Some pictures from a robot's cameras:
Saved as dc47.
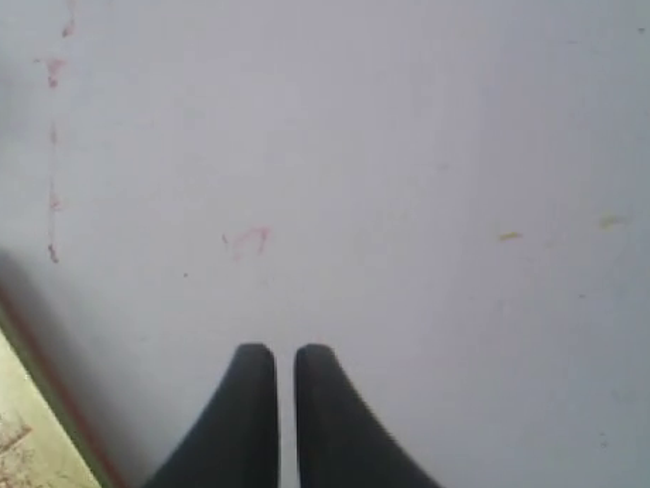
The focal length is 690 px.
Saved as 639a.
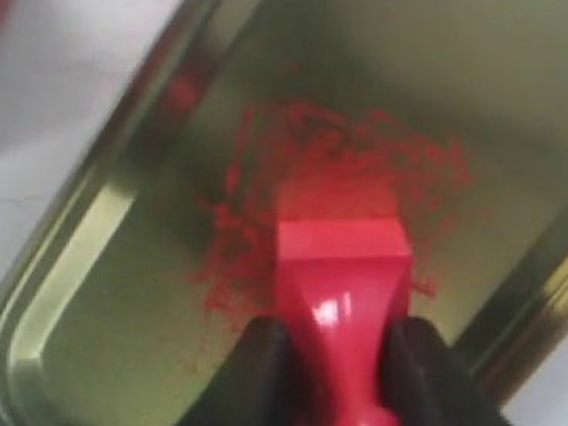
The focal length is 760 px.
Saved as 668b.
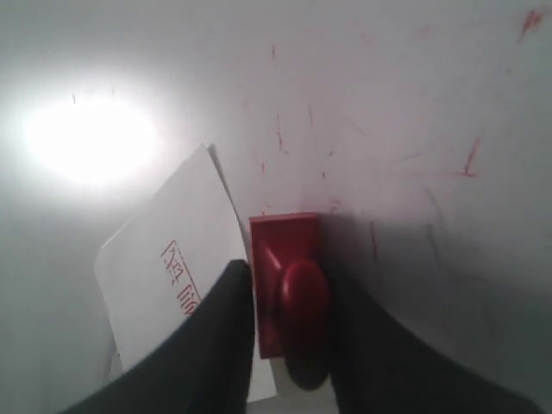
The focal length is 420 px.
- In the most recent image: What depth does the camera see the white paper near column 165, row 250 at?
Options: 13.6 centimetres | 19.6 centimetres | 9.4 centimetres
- 19.6 centimetres
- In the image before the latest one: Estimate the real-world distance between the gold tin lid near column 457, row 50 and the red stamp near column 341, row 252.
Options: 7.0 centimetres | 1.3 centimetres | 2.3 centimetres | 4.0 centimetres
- 4.0 centimetres
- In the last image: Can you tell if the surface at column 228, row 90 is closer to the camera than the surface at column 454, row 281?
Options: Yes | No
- No
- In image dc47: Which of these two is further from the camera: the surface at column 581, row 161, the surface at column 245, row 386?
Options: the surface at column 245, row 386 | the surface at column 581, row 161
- the surface at column 581, row 161
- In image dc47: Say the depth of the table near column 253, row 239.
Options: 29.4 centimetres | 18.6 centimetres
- 18.6 centimetres
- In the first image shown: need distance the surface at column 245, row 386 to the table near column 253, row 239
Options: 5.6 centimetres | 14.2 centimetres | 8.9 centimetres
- 8.9 centimetres
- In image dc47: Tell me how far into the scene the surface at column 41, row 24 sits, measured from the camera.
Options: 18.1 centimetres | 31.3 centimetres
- 18.1 centimetres
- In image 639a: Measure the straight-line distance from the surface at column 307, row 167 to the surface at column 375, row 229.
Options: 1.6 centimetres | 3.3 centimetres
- 1.6 centimetres
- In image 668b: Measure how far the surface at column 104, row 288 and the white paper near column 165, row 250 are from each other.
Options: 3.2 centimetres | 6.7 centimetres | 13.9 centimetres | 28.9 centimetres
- 6.7 centimetres
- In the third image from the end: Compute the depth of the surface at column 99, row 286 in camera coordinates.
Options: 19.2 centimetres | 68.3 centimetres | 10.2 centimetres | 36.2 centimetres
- 19.2 centimetres
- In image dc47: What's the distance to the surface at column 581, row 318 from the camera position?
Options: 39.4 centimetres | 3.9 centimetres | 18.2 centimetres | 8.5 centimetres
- 18.2 centimetres
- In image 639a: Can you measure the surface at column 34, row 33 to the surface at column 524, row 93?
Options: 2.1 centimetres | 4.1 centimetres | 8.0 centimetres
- 8.0 centimetres
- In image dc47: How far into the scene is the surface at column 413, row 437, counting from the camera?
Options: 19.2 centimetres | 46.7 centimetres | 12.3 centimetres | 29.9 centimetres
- 19.2 centimetres
